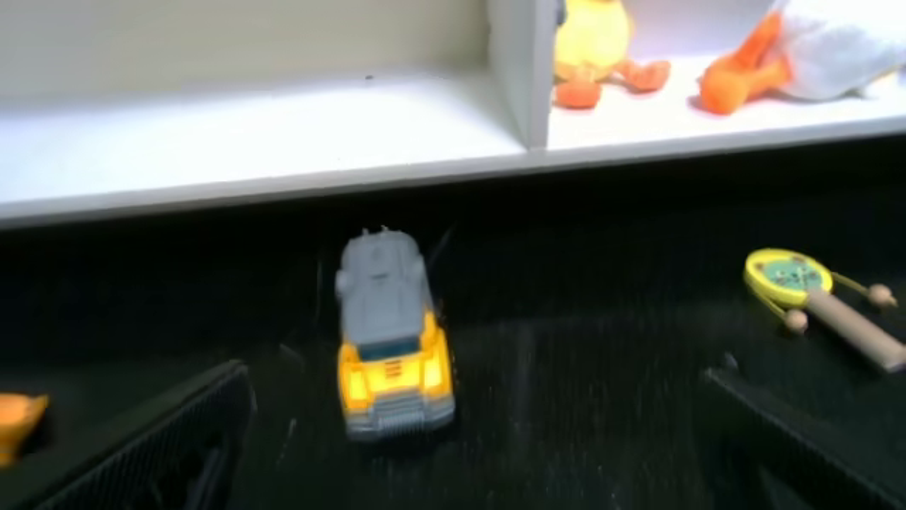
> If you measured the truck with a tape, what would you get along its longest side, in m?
0.113
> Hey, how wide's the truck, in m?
0.052
